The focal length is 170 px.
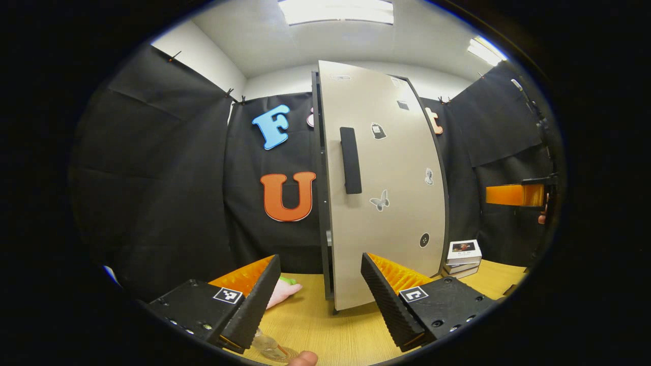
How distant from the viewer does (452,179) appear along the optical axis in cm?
85.7

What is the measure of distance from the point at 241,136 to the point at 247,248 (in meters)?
0.743

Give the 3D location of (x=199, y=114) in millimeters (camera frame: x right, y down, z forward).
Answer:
(-661, -421, 596)

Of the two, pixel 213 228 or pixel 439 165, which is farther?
pixel 213 228

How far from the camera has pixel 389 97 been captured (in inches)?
14.93

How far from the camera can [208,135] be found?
0.673 m

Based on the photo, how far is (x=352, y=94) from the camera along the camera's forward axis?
1.150 ft

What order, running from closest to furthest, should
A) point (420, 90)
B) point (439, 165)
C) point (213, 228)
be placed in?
point (439, 165) → point (213, 228) → point (420, 90)

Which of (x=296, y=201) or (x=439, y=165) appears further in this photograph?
(x=296, y=201)

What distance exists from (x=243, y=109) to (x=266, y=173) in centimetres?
56.9

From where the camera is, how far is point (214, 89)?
2.127 ft

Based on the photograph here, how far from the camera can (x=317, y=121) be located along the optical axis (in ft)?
1.280

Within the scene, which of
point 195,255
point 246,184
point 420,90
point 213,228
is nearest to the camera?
point 195,255

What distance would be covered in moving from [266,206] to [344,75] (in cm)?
74.1

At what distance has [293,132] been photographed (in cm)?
89.3

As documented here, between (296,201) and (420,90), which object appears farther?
(420,90)

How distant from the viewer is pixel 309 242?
0.749 m

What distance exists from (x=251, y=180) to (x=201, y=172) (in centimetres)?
28.6

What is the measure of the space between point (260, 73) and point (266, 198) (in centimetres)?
176.8

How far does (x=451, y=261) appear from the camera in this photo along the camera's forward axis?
450mm

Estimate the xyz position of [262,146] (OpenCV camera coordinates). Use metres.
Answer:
(-0.361, -0.249, 0.874)

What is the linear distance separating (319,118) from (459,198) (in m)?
1.064

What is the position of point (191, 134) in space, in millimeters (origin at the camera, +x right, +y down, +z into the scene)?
(-657, -282, 572)
